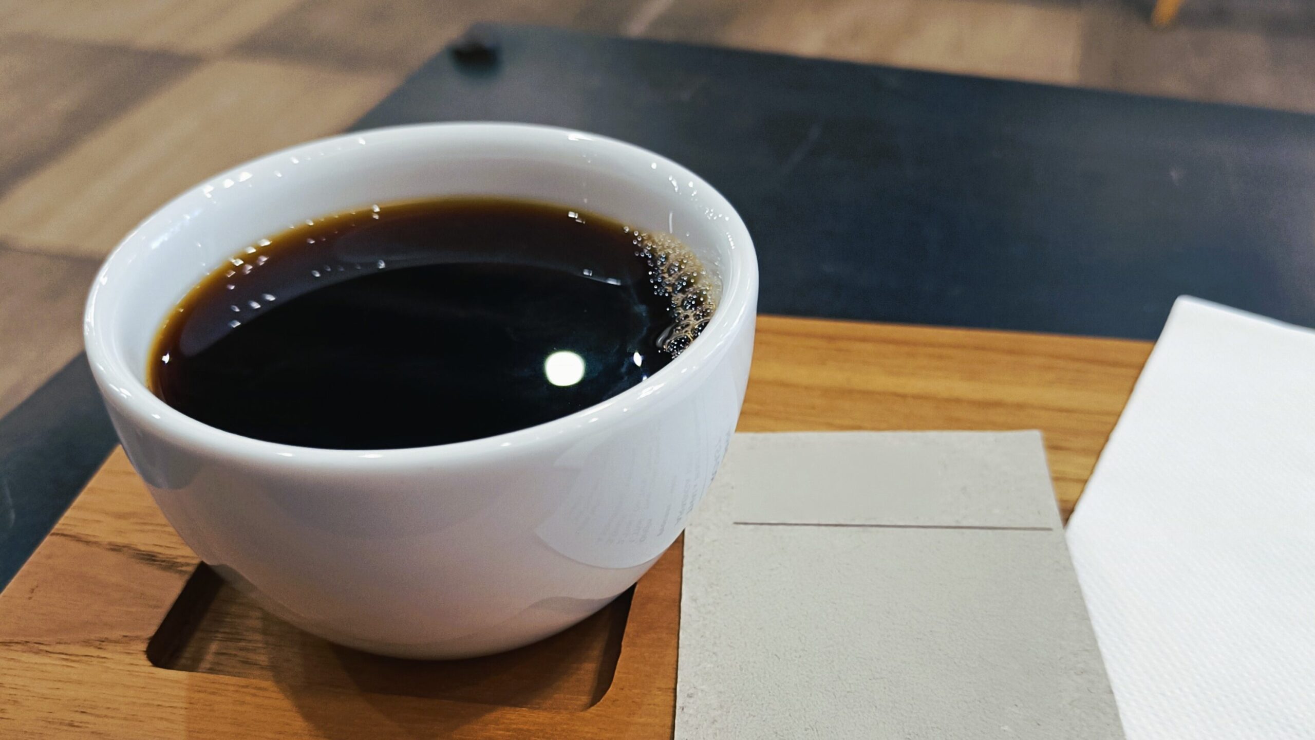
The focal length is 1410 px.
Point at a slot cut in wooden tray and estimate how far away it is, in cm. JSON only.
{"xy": [320, 663], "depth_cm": 22.4}
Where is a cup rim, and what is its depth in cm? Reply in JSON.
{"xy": [504, 443], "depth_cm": 17.9}
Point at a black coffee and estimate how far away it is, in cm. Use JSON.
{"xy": [428, 326], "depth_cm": 23.4}
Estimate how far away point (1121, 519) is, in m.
0.25
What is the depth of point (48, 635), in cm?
22.8
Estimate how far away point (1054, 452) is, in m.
0.27
